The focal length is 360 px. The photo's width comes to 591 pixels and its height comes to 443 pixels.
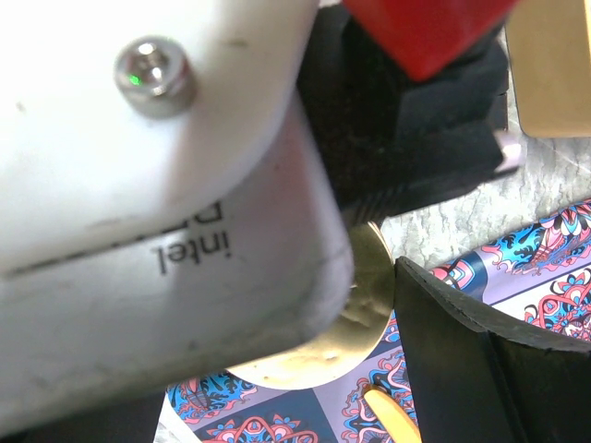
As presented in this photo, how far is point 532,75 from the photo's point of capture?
0.182 m

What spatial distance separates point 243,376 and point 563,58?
0.194 meters

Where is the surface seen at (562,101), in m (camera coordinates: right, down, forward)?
(0.121, -0.055, 0.167)

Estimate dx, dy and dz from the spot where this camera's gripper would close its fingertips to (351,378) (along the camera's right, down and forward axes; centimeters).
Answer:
(3.5, 7.9, 7.2)

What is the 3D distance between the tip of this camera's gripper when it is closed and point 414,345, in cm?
5.7

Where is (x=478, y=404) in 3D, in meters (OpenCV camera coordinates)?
(0.035, 0.037, 0.072)

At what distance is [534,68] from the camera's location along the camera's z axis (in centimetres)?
18.0

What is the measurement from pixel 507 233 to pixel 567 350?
18.4 cm

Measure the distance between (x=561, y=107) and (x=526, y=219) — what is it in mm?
68

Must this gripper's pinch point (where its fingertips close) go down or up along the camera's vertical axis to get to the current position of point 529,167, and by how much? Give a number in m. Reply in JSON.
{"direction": "up", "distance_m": 0.048}

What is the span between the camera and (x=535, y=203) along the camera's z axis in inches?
8.26

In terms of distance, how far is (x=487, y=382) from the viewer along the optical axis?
0.225 ft

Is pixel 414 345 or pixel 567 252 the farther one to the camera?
pixel 567 252

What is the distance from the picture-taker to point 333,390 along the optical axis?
0.222 meters

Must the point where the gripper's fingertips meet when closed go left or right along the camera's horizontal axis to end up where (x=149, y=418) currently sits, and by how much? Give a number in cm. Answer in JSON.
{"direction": "left", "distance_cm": 4.1}

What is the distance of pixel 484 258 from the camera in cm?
19.9

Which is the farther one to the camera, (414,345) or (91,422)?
(414,345)

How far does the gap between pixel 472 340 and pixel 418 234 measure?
138 mm

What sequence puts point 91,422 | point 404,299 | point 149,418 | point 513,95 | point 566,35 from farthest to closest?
point 513,95 > point 566,35 > point 404,299 > point 149,418 > point 91,422

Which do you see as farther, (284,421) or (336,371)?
(284,421)

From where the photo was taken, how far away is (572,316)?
0.741 ft

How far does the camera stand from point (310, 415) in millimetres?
225

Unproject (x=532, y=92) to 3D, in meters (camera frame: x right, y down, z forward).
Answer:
(0.118, -0.065, 0.185)

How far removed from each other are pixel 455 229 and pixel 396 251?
0.037 meters

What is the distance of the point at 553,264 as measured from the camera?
217mm

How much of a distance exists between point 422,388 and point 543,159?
0.538 ft

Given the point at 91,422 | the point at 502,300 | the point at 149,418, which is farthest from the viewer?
the point at 502,300
